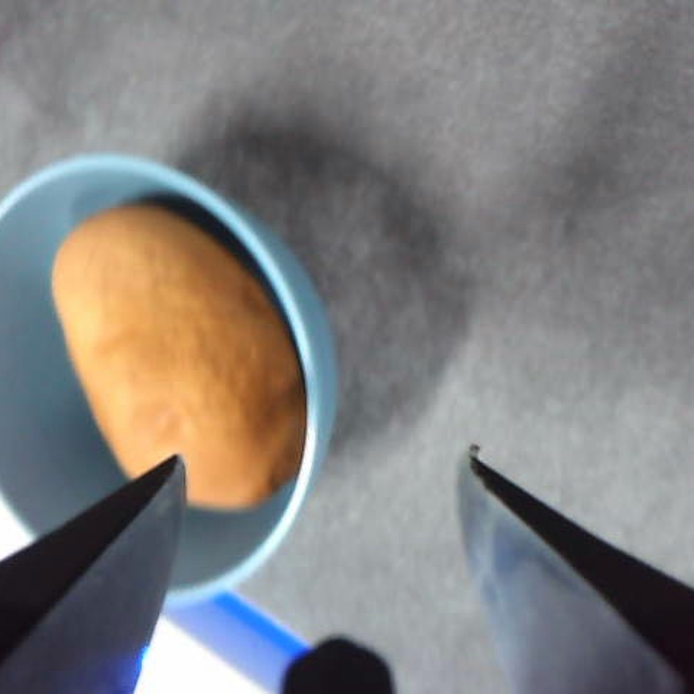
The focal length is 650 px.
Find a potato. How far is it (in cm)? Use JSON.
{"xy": [184, 357], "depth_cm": 16.6}
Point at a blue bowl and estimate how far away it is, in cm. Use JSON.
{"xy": [39, 448], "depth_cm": 21.2}
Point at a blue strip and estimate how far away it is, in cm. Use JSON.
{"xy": [226, 622], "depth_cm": 24.9}
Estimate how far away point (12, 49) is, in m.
0.244
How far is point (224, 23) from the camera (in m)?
0.210
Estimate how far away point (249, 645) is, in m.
0.247
